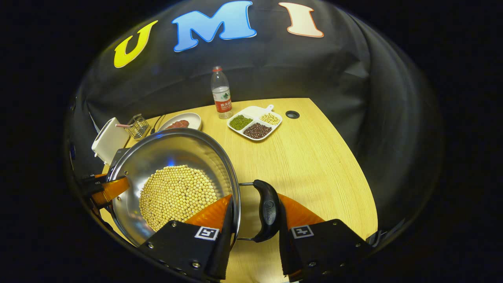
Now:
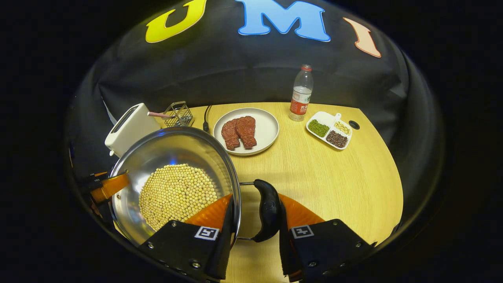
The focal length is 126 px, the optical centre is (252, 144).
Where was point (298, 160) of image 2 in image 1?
hidden
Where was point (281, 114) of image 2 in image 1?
[213, 114]
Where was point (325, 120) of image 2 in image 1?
[253, 113]
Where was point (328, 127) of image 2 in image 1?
[252, 120]
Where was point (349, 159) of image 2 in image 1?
[269, 150]
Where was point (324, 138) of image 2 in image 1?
[241, 131]
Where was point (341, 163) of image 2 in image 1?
[256, 154]
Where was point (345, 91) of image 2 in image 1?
[284, 82]
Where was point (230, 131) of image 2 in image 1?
hidden
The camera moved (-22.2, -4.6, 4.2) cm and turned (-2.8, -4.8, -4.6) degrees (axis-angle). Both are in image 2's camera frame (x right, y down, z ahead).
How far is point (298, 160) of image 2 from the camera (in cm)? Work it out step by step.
Match in image 1: hidden, so can't triangulate
Depth ≈ 33.2 cm
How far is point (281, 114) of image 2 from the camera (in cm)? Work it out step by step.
Match in image 1: (213, 114)
Lens distortion: too large to triangulate
Depth ≈ 46.7 cm
